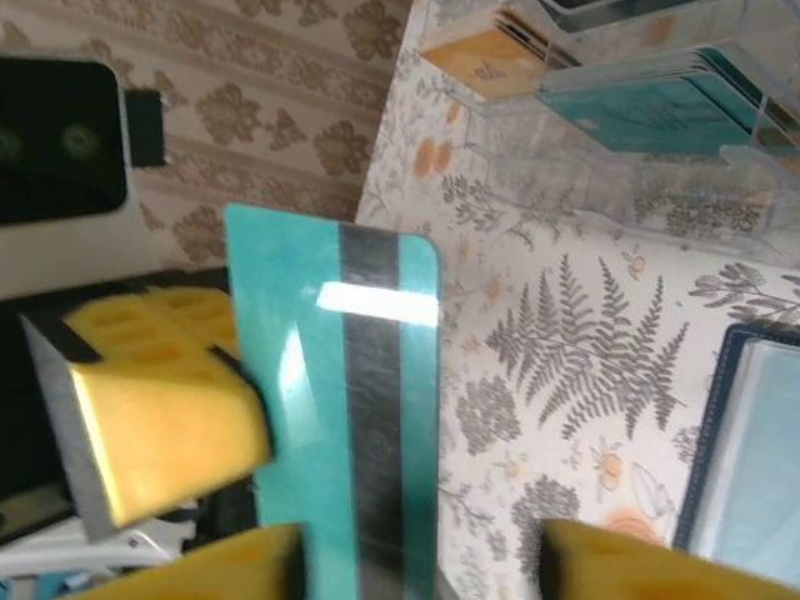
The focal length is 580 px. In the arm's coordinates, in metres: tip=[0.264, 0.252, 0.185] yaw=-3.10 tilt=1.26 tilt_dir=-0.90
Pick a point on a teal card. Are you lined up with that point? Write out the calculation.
Teal card: pixel (334, 298)
Where the gripper would land if lowered vertically: (423, 547)
Offset right in the picture ≈ 0.015 m (measured parallel to the ground, though from here the point appears left of the landing spot)
Offset up in the picture ≈ 0.032 m
Picture right, in the arm's axes = (cos(yaw), sin(yaw)) = (cos(-3.10), sin(-3.10)) = (-0.999, -0.042)
Picture up, in the arm's axes = (-sin(yaw), cos(yaw)) = (0.042, -0.999)
Move = offset right * picture right + offset up * picture up = 0.015 * (-0.999, -0.042) + 0.032 * (0.042, -0.999) = (-0.014, -0.033) m
New position = tip + move = (0.264, 0.252) + (-0.014, -0.033) = (0.250, 0.219) m
Length of the move = sqrt((-0.014)^2 + (-0.033)^2) = 0.036 m
Lined up (within 0.02 m)? 0.036 >= 0.02, so no
